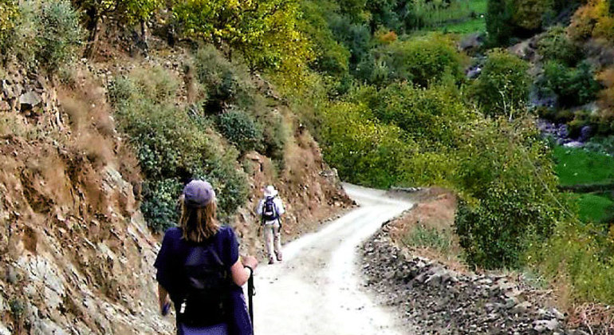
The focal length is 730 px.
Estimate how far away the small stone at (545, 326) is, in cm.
934.4
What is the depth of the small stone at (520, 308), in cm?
1014.8
